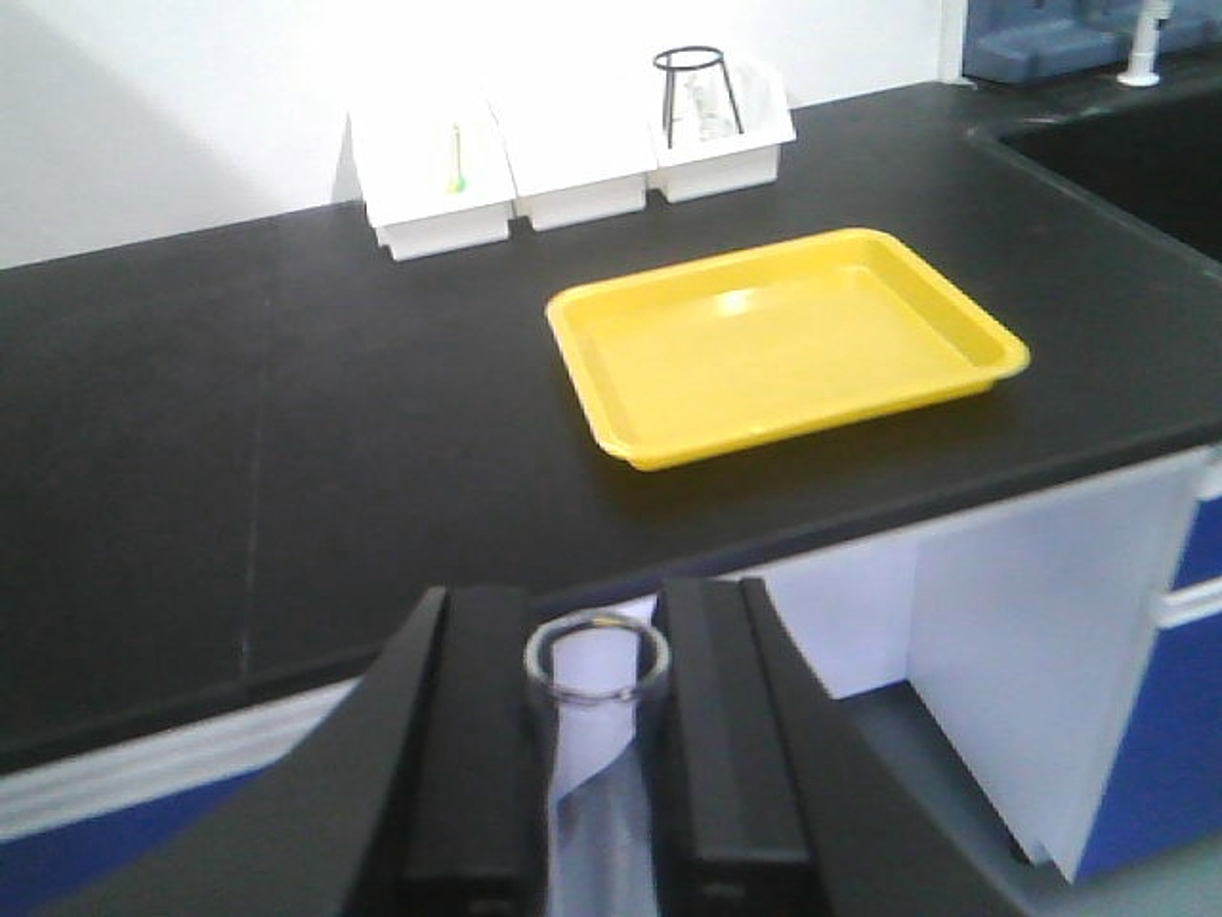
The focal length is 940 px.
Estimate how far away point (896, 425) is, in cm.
69.4
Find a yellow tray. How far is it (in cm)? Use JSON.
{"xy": [732, 352], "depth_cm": 79.8}
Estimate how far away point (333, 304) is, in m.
0.95
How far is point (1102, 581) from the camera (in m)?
0.89
